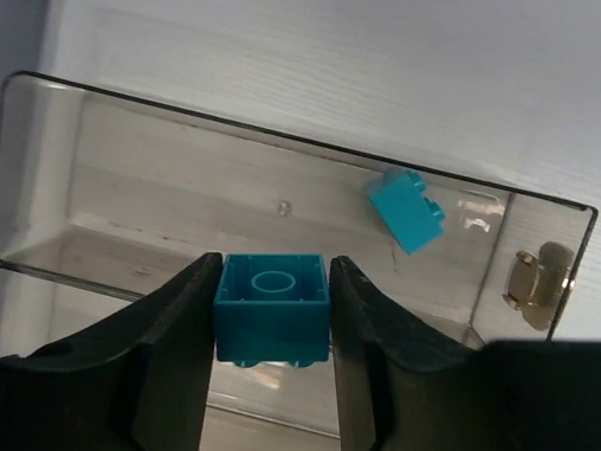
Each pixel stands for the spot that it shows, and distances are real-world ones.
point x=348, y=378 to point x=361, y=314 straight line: 2.6 cm.
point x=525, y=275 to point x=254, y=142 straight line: 13.9 cm.
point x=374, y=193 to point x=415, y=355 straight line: 13.3 cm.
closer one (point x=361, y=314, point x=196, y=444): Point x=361, y=314.
